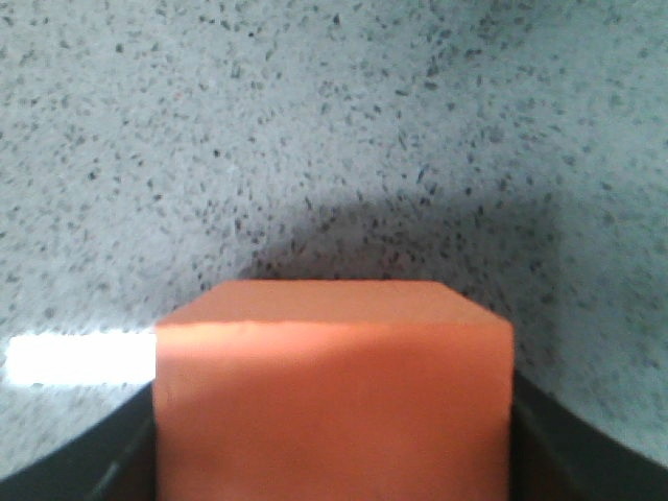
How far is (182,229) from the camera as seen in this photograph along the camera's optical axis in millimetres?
147

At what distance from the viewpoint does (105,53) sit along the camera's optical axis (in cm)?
14.4

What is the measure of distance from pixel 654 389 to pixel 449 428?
10.5cm

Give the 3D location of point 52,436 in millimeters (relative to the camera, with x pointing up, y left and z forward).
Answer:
(-58, 81, 150)

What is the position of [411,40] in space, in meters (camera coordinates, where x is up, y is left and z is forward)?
(0.056, -0.023, 0.145)

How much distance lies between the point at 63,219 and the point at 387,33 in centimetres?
10.5

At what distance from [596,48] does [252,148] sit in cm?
10.1

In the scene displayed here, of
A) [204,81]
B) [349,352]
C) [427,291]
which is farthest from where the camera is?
[204,81]

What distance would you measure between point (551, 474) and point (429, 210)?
0.091 meters

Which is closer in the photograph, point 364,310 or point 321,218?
point 364,310

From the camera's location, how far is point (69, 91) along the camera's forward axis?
0.474ft

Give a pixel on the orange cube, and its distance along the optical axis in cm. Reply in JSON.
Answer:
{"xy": [334, 407], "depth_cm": 8.2}

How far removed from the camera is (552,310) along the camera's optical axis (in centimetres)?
15.0

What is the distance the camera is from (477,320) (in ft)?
0.272

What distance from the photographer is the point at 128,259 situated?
0.484 feet

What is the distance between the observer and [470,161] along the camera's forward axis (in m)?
0.147

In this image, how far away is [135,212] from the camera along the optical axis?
0.482 feet

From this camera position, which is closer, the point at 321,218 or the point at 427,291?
the point at 427,291
